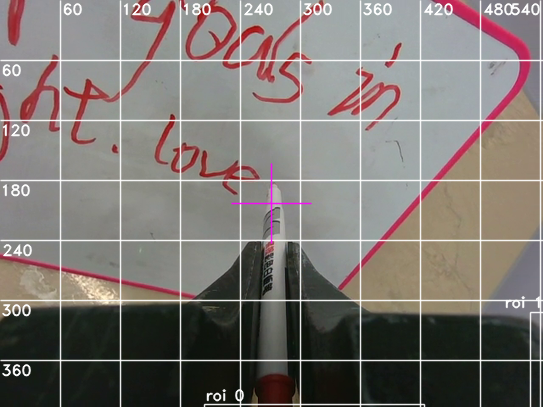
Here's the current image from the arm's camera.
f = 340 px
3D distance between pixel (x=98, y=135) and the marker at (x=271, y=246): 150 mm
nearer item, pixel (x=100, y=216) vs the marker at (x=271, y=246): The marker at (x=271, y=246)
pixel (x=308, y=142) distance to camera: 227 mm
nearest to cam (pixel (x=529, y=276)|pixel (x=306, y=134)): Pixel (x=306, y=134)
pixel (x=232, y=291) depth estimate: 90 mm
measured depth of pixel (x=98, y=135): 212 mm
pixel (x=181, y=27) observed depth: 179 mm
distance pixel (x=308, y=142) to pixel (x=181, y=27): 102 mm
